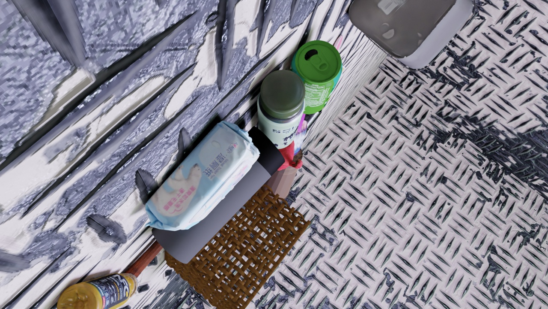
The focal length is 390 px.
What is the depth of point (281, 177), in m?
1.08
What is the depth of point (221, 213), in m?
0.62
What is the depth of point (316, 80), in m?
0.64
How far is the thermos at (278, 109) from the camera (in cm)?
67.1
